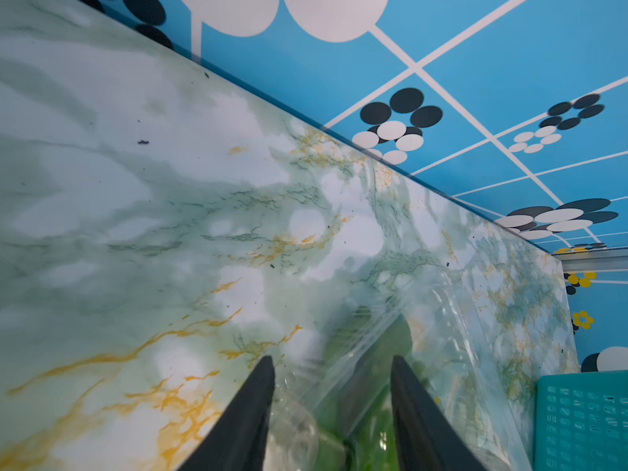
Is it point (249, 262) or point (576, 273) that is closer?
point (249, 262)

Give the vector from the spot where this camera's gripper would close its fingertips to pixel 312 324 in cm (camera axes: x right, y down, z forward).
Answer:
(-0.6, 0.7, 7.5)

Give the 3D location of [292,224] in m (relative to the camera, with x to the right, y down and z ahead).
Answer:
(-0.013, -0.007, 0.176)

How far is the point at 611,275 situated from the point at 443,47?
616 mm

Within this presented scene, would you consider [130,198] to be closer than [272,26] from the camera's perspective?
Yes

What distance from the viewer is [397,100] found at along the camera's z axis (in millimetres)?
199

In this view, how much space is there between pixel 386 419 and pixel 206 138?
184mm

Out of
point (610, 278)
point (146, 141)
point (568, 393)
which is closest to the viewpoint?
point (146, 141)

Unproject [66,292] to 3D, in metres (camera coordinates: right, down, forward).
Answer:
(-0.099, 0.021, 0.112)

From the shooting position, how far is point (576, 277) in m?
0.525

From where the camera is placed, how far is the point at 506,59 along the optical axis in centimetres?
16.1

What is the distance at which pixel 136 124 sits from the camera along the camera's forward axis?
13.3cm

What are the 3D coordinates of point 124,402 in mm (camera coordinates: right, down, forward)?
(-78, 65, 117)

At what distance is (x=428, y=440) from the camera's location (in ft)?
0.206

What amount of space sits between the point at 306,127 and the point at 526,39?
0.479 ft

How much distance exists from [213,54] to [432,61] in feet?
0.481

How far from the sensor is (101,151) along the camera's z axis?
124mm

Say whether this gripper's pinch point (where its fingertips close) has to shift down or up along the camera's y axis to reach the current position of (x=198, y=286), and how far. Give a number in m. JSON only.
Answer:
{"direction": "up", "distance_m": 0.022}

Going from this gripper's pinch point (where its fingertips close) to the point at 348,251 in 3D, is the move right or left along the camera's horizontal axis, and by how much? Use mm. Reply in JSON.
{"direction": "right", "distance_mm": 22}

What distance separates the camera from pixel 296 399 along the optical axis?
6.12 inches

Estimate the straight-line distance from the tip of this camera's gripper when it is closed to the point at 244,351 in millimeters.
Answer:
66

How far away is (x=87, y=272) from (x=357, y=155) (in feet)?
0.619

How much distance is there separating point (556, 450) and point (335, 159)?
15.40 inches

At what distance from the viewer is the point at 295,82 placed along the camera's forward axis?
19.1 centimetres

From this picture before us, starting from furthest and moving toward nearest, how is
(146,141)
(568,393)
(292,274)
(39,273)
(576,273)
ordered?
(576,273) > (568,393) > (292,274) > (146,141) > (39,273)

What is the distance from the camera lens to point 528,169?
0.267 metres

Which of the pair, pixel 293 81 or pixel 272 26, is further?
pixel 293 81
